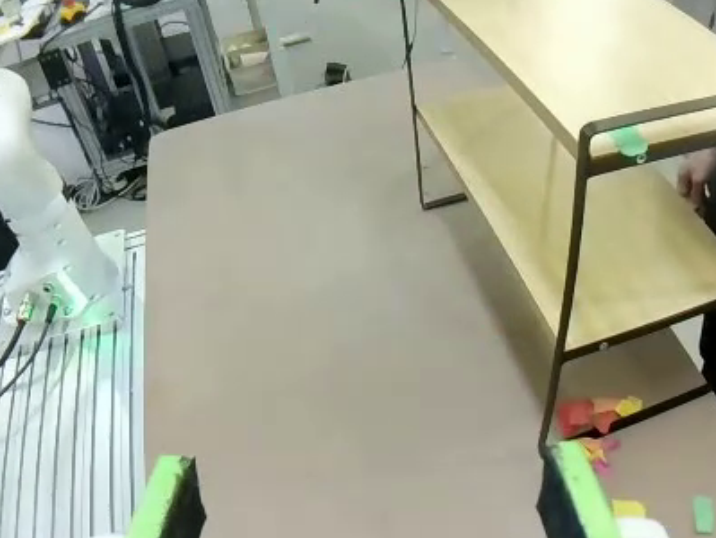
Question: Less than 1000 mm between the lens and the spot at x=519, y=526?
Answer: Yes.

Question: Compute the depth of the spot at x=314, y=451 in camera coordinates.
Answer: Around 635 mm.

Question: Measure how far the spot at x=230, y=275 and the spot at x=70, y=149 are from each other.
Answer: Around 1947 mm.

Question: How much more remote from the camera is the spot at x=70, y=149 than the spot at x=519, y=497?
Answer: Around 1903 mm.

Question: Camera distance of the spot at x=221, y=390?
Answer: Around 718 mm.

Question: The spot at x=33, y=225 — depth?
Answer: Around 909 mm.

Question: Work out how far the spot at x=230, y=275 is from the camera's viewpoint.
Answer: Around 853 mm.

